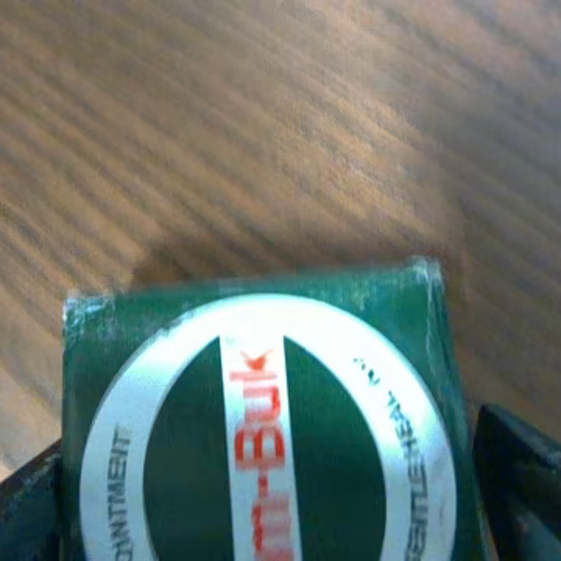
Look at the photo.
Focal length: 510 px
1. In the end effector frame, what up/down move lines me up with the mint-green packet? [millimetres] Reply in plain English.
The up/down offset of the mint-green packet from the tool axis, in the gripper's frame, is 21 millimetres up.
